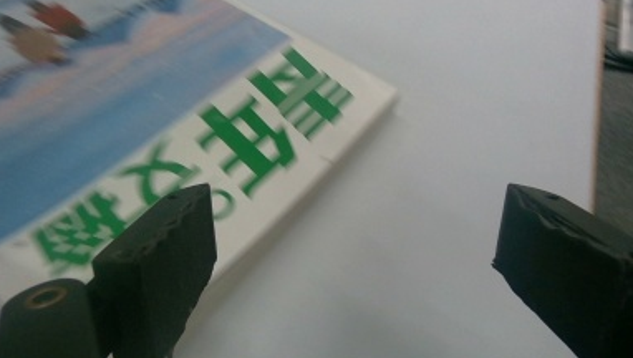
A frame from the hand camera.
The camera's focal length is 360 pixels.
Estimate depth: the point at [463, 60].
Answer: 240 mm
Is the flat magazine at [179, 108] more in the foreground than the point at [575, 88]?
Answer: Yep
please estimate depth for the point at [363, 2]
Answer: 272 mm
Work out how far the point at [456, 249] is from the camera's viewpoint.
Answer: 166 mm
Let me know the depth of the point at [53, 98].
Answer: 181 mm
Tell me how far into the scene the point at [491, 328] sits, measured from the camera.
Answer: 146 mm
